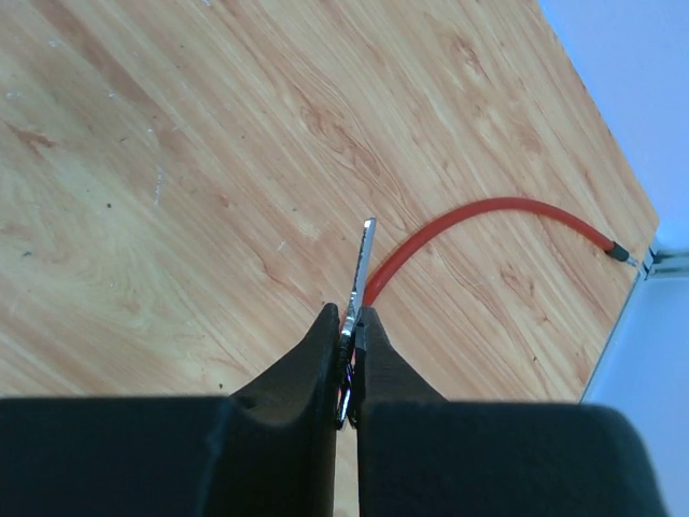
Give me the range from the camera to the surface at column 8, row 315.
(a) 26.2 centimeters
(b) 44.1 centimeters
a
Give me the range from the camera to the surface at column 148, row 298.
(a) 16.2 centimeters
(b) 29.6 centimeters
b
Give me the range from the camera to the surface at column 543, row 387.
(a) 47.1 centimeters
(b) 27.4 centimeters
a
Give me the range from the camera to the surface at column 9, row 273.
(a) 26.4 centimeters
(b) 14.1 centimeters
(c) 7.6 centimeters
a
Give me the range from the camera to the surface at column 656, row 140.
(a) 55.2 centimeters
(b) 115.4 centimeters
a
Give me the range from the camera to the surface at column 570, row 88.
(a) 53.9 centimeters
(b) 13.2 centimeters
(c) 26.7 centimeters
a
